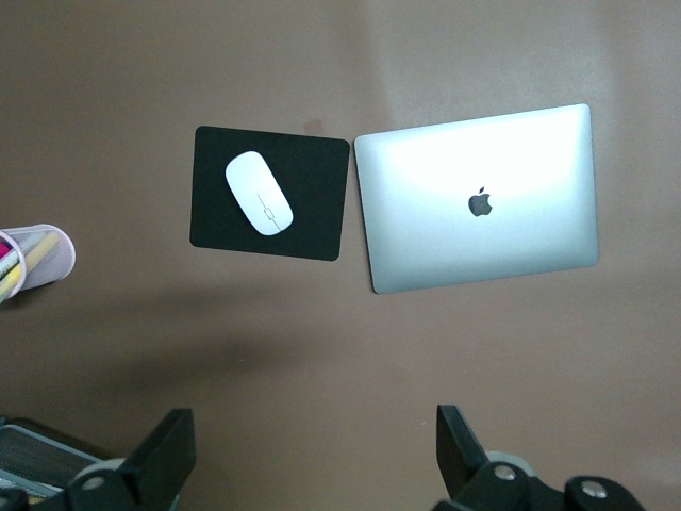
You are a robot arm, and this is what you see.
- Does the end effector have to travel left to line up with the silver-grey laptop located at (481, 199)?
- No.
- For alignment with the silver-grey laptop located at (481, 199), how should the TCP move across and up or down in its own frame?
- Right: 19.0 cm, then up: 10.8 cm.
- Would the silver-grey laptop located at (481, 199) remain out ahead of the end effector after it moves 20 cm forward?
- Yes.
